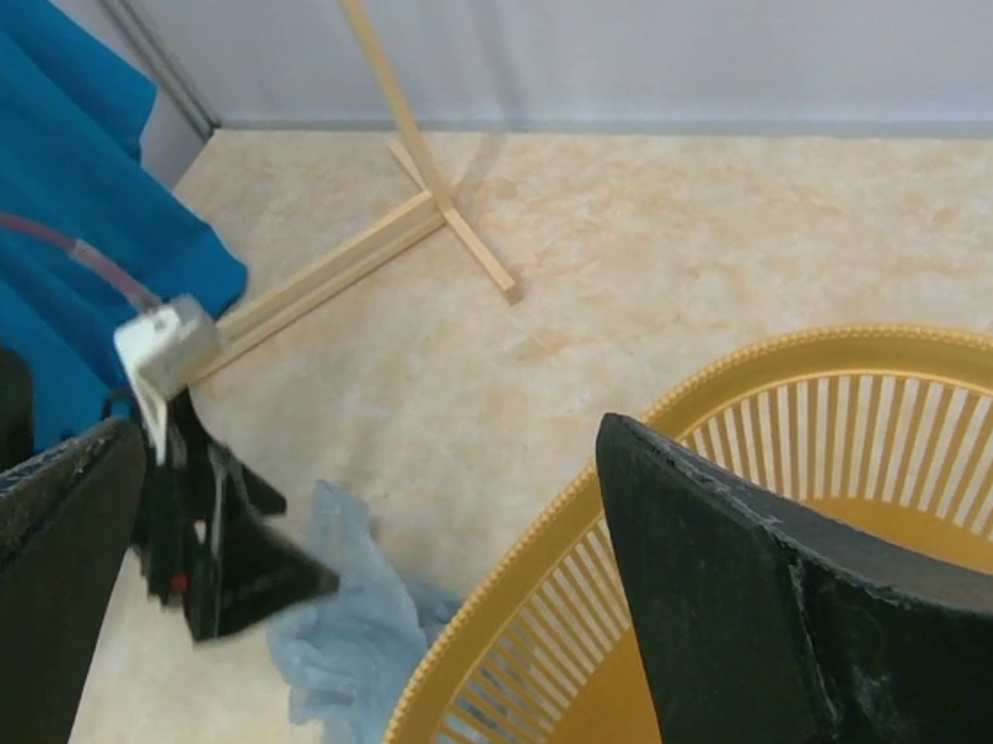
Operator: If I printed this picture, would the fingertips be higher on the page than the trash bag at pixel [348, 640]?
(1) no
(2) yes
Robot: 2
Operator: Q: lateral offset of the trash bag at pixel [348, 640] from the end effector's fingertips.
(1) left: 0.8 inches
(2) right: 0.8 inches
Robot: 1
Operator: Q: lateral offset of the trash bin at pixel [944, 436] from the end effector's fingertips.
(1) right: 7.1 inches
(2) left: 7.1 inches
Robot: 1
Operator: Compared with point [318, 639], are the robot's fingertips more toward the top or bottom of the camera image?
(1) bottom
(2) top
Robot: 2
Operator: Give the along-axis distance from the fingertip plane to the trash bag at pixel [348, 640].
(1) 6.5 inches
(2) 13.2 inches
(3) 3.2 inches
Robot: 3
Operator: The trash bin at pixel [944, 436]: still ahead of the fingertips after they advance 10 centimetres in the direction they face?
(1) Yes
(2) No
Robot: 2
